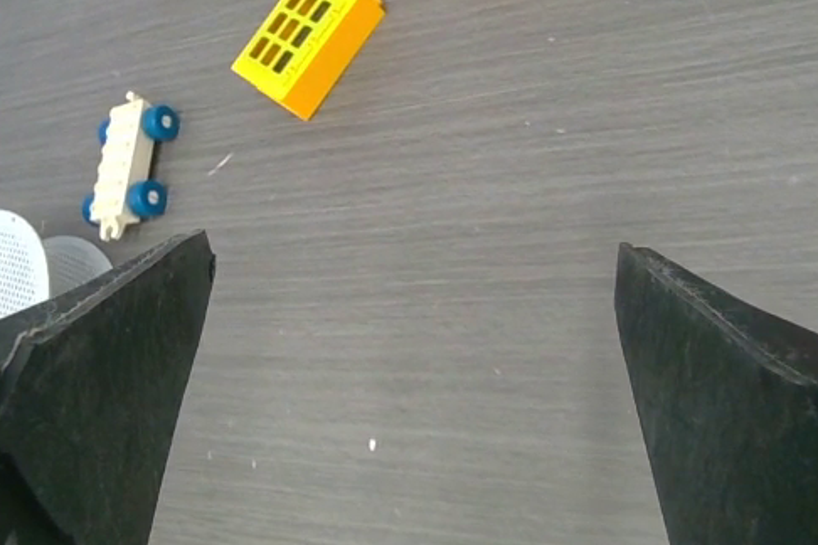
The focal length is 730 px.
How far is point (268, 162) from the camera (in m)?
0.515
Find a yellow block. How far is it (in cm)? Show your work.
Location: (327, 14)
Opposite edges: (273, 9), (349, 63)
Apparent size = sqrt((349 - 273)**2 + (63 - 9)**2) = 93 px
True size ~ 6.9 cm
Distance from the camera = focal length * true size / apparent size = 730 * 6.9 / 93 = 54.2 cm
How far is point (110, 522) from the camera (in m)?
0.105
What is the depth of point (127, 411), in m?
0.110
